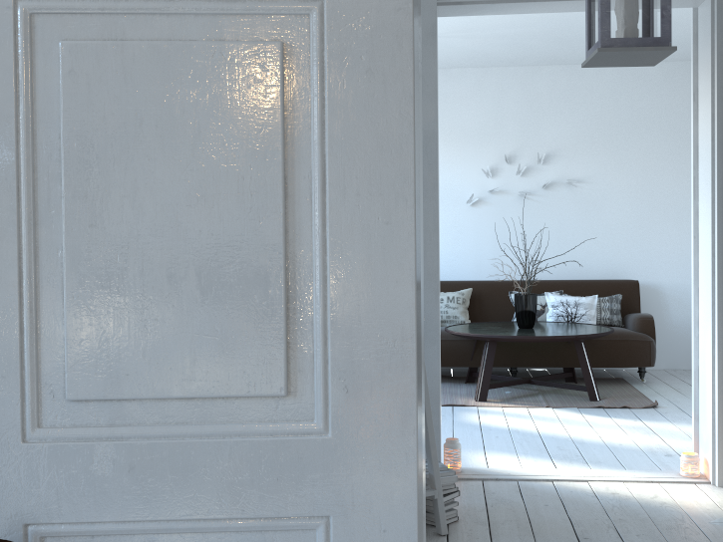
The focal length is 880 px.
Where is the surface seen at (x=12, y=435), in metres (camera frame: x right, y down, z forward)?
(-0.48, 0.23, 1.21)

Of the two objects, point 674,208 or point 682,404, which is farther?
point 674,208

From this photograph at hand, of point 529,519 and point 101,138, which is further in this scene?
point 529,519

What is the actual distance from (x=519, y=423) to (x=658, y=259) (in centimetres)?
314

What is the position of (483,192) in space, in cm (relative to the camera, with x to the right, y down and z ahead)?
(113, -73, 823)

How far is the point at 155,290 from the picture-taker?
1.21 metres

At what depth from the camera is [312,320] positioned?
1234mm

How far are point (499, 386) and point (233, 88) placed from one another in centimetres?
571

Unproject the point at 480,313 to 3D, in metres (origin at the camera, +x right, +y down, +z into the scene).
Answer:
(1.07, 0.38, 7.97)

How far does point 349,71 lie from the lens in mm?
1221

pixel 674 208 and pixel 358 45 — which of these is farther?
pixel 674 208

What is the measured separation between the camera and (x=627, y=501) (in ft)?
12.9

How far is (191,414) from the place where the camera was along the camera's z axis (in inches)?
48.4

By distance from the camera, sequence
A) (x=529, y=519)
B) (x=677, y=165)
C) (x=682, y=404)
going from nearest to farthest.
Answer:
(x=529, y=519), (x=682, y=404), (x=677, y=165)

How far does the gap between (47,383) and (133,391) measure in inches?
4.7

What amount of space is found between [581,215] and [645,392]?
6.35 feet

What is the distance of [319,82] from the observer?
1220mm

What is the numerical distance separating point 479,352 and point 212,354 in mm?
6210

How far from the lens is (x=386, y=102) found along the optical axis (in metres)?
1.23

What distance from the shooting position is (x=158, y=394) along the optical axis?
122 centimetres

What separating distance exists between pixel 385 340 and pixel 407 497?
0.22 metres

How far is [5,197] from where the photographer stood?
120 cm

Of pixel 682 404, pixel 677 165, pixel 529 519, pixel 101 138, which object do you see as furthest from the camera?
pixel 677 165
